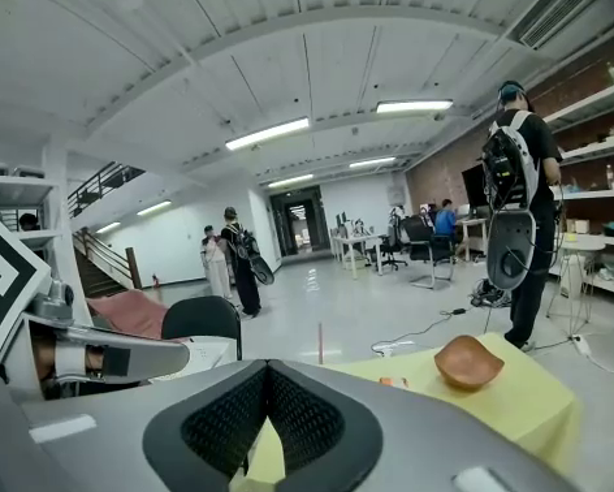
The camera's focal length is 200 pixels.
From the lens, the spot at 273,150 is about 390.8 cm away.
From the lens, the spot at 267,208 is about 507.4 cm away.
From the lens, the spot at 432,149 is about 458.3 cm away.
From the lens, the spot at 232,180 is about 432.4 cm away.
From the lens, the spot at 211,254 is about 334.6 cm away.
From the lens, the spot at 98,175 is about 341.9 cm away.
